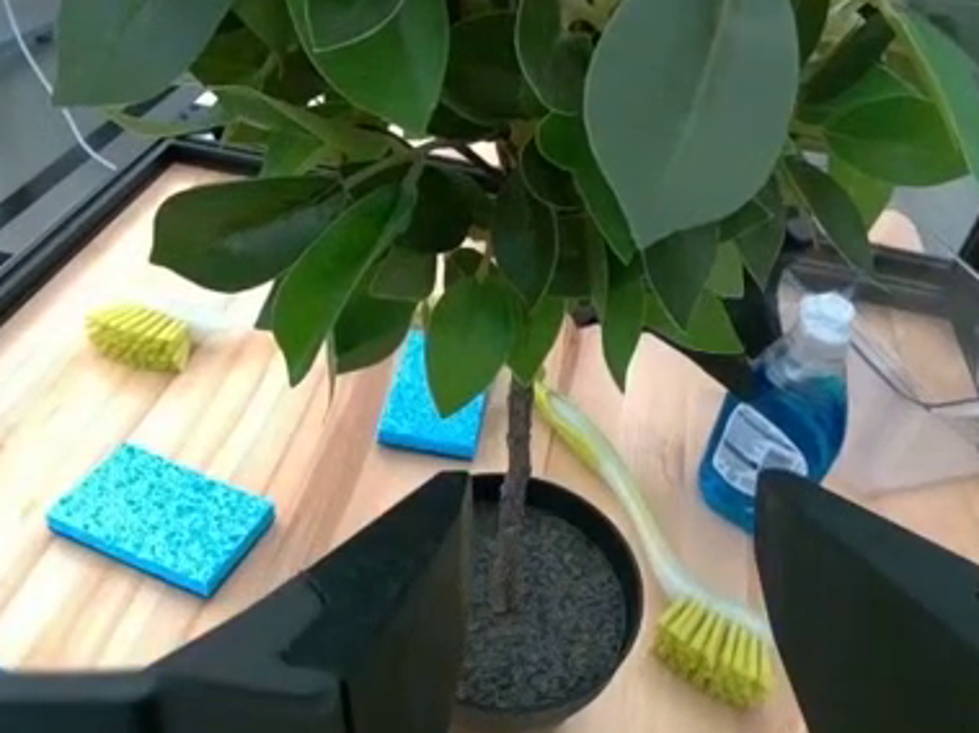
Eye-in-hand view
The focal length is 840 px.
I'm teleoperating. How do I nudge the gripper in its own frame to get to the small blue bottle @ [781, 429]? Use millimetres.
right 127 millimetres / down 145 millimetres / forward 351 millimetres
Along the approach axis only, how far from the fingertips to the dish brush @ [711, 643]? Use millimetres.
~261 millimetres
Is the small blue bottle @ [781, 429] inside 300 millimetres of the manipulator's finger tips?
no
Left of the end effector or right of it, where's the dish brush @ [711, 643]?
right
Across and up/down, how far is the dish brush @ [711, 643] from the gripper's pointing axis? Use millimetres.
right 76 millimetres / down 226 millimetres
